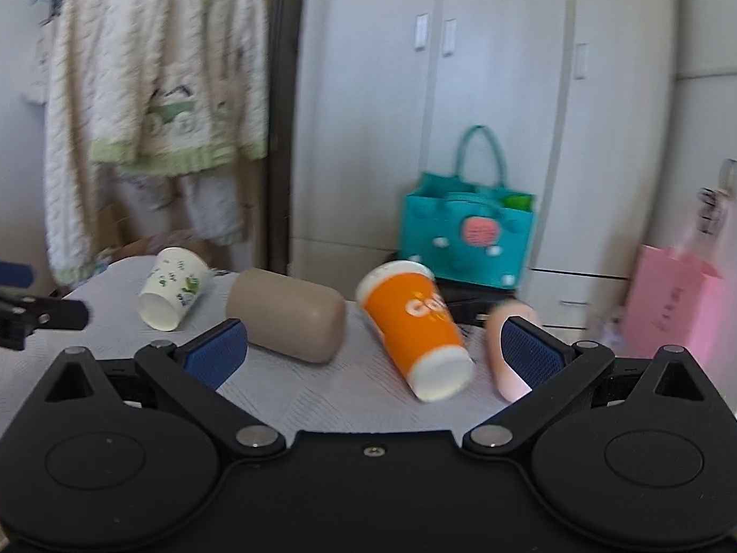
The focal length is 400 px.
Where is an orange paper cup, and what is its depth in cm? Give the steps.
Position in the image: (416, 324)
Edges: (385, 349), (449, 312)
Apparent size = √((449 - 385)² + (349 - 312)²) = 74 px
Real size ≈ 7.0 cm
Distance from the camera = focal length · real size / apparent size = 400 · 7.0 / 74 = 37.8 cm
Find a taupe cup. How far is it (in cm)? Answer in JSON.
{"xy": [287, 314], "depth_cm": 35.2}
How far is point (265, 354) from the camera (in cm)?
37.6
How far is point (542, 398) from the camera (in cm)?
6.6
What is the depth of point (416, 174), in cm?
103.4
